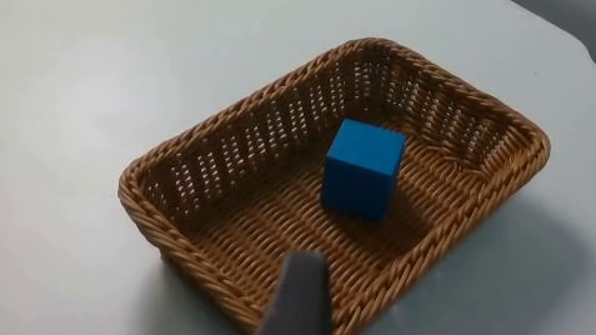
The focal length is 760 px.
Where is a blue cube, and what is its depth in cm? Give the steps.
Position in the image: (362, 160)
Endpoints: (349, 213), (373, 125)
Span in pixels = √((373 − 349)² + (213 − 125)²) = 91 px
Real span ≈ 7.0 cm
Distance = focal length × real span / span in pixels = 760 × 7.0 / 91 = 58.5 cm
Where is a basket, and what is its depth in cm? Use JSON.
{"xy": [224, 195], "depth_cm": 59.5}
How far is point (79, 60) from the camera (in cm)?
73.5
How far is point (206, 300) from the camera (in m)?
0.53
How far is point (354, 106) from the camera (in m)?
0.69
